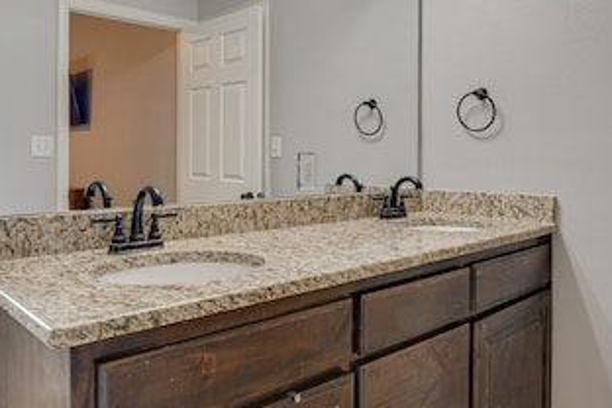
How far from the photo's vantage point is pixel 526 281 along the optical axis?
189 cm

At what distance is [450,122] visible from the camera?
2.23 metres

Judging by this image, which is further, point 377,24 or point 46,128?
point 377,24

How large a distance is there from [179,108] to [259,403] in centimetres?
94

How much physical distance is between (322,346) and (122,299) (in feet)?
1.45

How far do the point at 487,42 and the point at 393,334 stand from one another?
4.35 feet

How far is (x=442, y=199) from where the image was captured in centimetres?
227

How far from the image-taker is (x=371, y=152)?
2.18 m

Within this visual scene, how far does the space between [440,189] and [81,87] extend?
1.52 metres

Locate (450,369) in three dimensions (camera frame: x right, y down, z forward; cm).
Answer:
(38, 44, 152)

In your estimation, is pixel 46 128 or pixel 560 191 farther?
pixel 560 191

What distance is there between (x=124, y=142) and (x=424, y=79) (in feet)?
4.51

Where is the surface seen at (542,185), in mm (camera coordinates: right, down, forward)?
(868, -82, 2033)

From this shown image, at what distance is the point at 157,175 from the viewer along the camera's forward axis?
1.55 m

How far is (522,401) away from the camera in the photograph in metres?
1.90

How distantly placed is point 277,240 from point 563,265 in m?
1.11

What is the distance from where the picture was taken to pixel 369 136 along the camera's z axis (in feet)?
7.13

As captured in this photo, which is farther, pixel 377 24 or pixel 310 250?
pixel 377 24

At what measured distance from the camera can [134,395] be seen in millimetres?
859

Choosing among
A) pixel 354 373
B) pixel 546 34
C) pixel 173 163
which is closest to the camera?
pixel 354 373

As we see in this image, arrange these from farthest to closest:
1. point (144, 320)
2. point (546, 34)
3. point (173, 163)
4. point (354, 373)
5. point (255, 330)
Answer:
point (546, 34) → point (173, 163) → point (354, 373) → point (255, 330) → point (144, 320)

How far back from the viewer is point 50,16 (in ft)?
4.15

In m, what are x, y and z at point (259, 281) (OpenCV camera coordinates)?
(-0.10, 0.15, 1.05)
